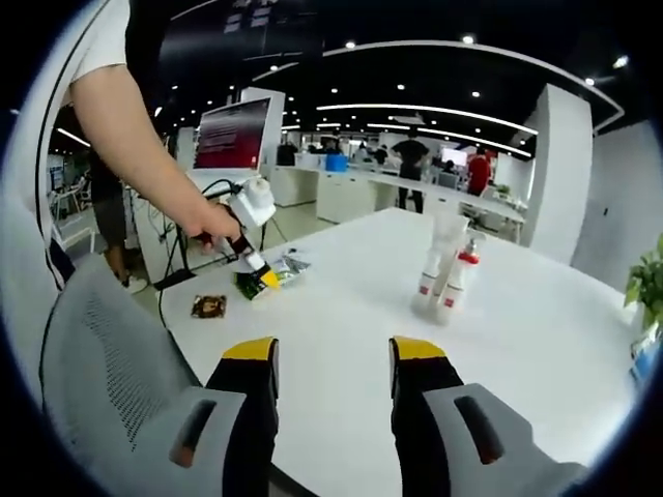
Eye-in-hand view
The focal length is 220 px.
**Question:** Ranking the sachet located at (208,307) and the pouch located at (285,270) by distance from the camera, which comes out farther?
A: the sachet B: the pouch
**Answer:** B

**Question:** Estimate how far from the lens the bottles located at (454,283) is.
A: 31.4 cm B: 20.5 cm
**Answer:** A

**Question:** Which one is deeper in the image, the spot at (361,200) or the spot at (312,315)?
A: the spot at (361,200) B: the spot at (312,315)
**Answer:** A

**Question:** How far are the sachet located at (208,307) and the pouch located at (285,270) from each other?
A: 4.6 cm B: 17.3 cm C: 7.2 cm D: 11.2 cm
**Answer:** B

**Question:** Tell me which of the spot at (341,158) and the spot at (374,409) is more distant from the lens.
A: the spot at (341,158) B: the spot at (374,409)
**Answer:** A

